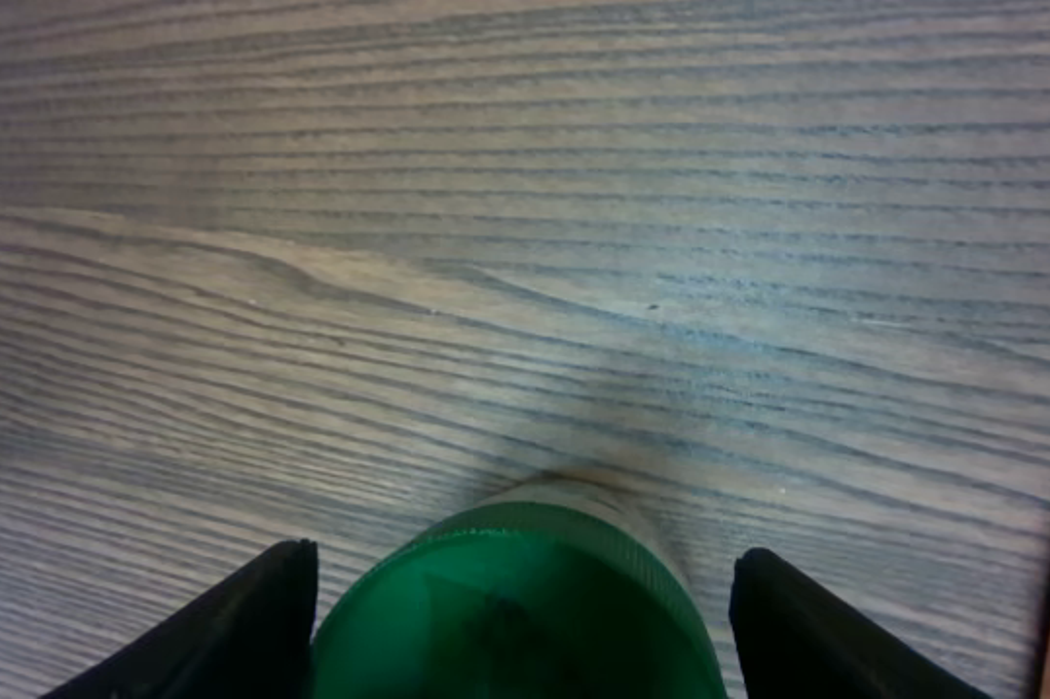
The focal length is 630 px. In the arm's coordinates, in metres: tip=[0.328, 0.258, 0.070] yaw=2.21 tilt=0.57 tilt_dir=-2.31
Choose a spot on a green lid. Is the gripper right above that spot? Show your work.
Green lid: at (519, 612)
Where the gripper would land: (529, 577)
Gap right in the image ≈ 0.000 m
Gap up in the image ≈ -0.001 m
Image right, in the arm's axes = (cos(yaw), sin(yaw)) = (cos(2.21), sin(2.21)) = (-0.597, 0.803)
Image up, in the arm's axes = (-sin(yaw), cos(yaw)) = (-0.803, -0.597)
Move = gap right · image right + gap up · image up = 0.000 · (-0.597, 0.803) + (-0.001) · (-0.803, -0.597) = (0.001, 0.001) m
Target = tip + move = (0.328, 0.258) + (0.001, 0.001) = (0.329, 0.259) m
Length of the move = √(0.001² + 0.001²) = 0.001 m
Lined up (within 0.02 m)? 0.001 < 0.02, so yes
